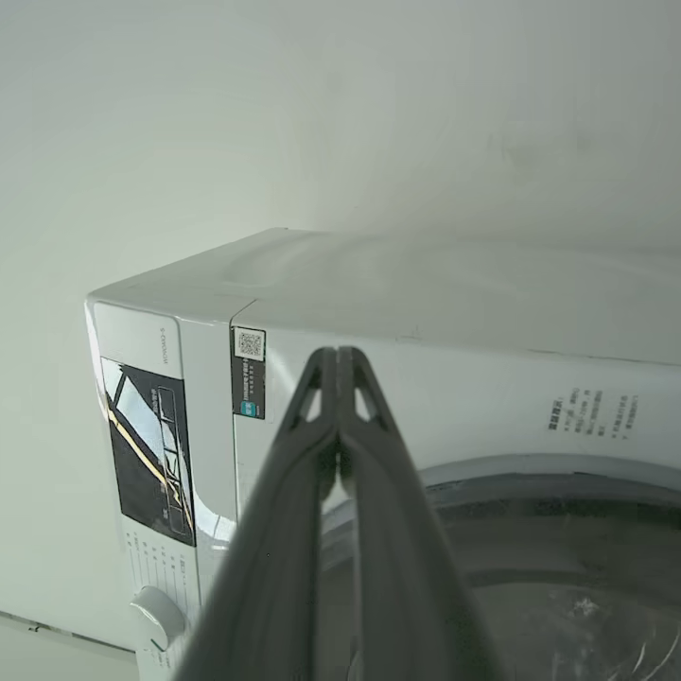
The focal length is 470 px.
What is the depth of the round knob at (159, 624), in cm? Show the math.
Physical span ~ 5.2 cm
Edges: (133, 600), (175, 639)
Apparent span = sqrt((175 - 133)**2 + (639 - 600)**2) = 57 px
Distance = focal length * physical span / apparent span = 470 * 5.2 / 57 = 42.9 cm
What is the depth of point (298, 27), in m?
0.80
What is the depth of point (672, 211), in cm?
74.9
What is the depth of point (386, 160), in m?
0.83
